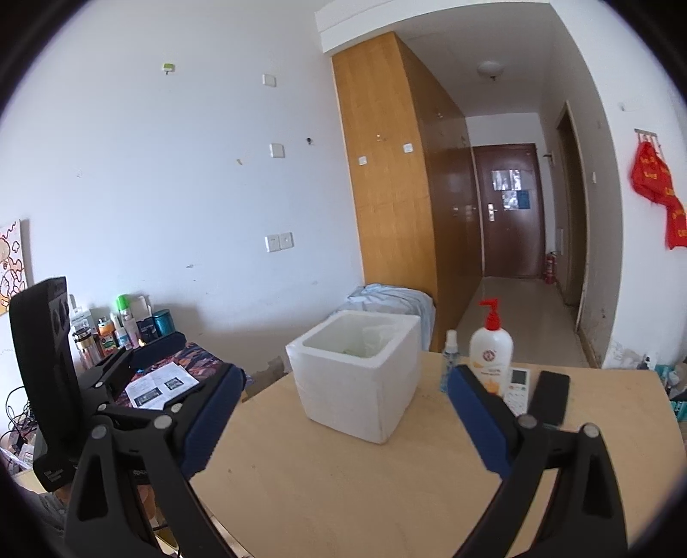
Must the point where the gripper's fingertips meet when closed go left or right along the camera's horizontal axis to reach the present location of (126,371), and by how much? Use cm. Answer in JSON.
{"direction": "left", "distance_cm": 17.4}

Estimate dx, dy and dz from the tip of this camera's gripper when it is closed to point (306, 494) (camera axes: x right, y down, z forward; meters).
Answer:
(-0.055, 0.254, 0.164)

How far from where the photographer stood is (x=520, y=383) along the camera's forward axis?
41.0 cm

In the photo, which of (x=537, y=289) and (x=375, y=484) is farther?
(x=537, y=289)

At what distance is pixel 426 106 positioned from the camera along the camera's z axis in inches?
62.77

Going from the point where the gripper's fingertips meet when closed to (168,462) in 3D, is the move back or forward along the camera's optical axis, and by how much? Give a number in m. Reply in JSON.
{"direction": "back", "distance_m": 0.082}

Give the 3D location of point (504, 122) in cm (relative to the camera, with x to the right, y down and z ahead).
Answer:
(239.8, -254.5, 276.8)

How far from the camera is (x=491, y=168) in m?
3.172

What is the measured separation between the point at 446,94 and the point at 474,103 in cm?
69.7

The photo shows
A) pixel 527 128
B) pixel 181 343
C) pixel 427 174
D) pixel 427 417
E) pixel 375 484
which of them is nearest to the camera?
pixel 181 343

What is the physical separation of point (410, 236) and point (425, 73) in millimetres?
1597

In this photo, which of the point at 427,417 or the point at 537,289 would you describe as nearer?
the point at 427,417

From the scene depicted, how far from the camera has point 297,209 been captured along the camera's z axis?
4.840 ft

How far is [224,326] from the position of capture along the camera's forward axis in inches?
45.14

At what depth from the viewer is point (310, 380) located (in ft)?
1.354

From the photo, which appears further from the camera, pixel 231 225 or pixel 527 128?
pixel 527 128

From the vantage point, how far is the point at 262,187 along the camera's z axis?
126.7cm

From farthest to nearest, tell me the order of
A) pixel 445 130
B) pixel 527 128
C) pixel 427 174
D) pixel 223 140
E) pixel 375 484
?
1. pixel 527 128
2. pixel 445 130
3. pixel 427 174
4. pixel 223 140
5. pixel 375 484

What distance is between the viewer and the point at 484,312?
2.533 meters

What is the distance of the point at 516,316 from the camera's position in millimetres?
2302

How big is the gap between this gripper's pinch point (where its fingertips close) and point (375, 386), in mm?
232

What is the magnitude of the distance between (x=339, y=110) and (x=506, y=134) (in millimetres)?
2854

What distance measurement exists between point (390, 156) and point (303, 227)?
78.7 cm

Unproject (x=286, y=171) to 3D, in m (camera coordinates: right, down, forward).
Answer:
(-0.333, -0.695, 1.380)

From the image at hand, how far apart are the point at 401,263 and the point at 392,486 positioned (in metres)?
1.663

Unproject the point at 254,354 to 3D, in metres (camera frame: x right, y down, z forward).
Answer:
(-0.468, 0.327, 1.296)

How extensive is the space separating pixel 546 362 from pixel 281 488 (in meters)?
1.998
